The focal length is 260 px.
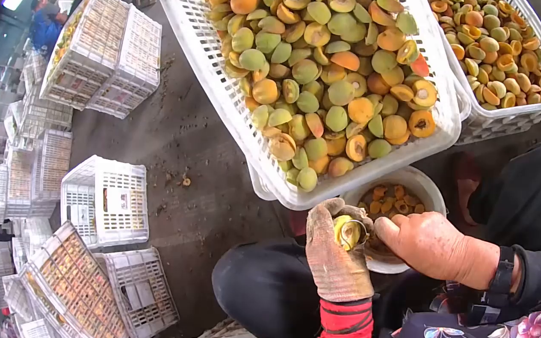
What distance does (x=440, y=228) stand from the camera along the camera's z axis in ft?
0.862

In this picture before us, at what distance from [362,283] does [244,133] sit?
0.973ft

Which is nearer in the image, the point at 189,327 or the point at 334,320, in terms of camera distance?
the point at 334,320

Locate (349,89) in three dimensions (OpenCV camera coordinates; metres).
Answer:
(0.130, -0.142, 0.431)

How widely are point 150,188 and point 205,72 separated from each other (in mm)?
865

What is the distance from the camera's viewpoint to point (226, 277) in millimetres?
365

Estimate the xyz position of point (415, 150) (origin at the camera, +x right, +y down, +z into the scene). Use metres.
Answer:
(0.252, -0.040, 0.415)

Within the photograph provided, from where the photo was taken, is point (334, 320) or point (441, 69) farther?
point (441, 69)

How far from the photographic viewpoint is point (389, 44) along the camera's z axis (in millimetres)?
387

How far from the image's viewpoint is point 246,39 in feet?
1.364

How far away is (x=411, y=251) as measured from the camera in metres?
0.265

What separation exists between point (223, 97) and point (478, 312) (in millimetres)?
482

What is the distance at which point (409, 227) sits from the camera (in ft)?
0.907

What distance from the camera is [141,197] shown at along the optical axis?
1103 mm

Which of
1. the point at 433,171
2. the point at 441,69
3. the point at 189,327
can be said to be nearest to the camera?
the point at 441,69

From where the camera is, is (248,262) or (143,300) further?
(143,300)

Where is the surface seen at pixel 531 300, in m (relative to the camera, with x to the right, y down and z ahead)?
(0.291, 0.146, 0.157)

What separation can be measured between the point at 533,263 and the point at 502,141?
660 millimetres

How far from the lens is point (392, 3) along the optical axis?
12.79 inches

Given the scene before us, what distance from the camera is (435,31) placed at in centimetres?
30.7

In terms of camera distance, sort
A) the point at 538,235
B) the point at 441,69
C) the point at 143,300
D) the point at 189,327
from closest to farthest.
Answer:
the point at 538,235 → the point at 441,69 → the point at 143,300 → the point at 189,327

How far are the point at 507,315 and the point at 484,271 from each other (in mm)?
70

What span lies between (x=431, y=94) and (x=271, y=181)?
1.053 feet
